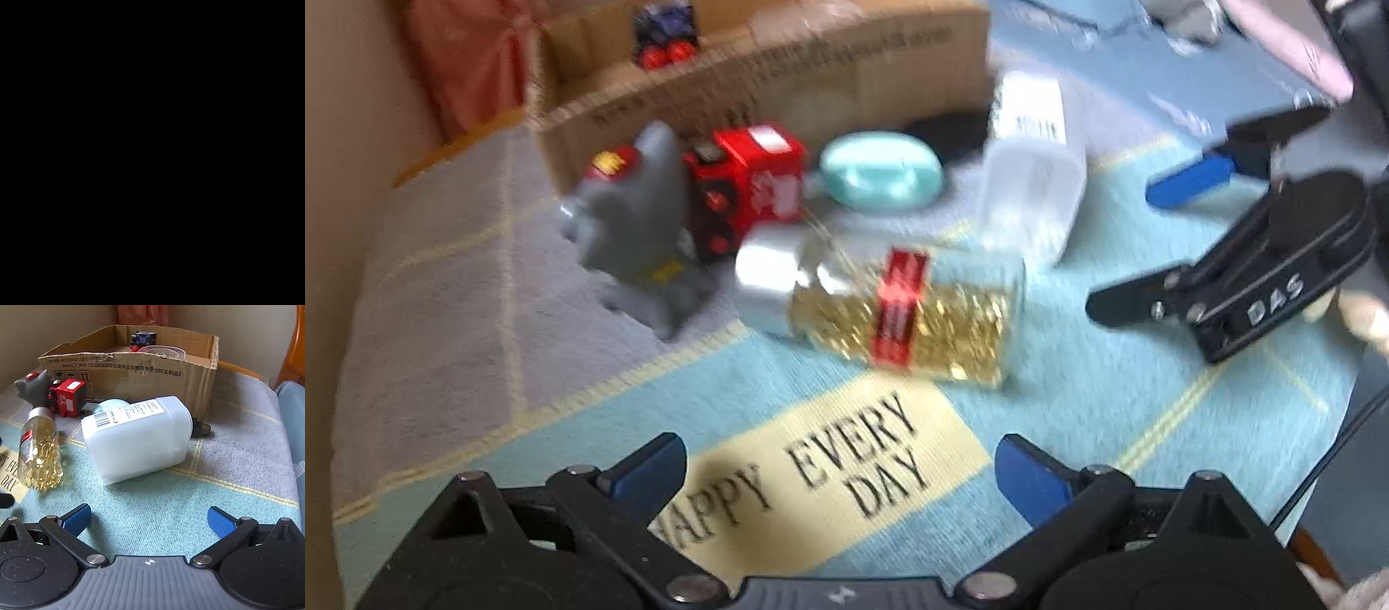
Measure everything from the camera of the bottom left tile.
What's the z-distance of the dark toy train at (144, 340) from the camera, in centimeters?

31.4 cm.

Measure how far the cardboard box at (131, 373) and the red toy train at (68, 398) are from each other. I need it in centimeters.

8.1 cm.

quick q: the white plastic container at (139, 439) farther from cam than the red toy train at (68, 398)? True or false?

False.

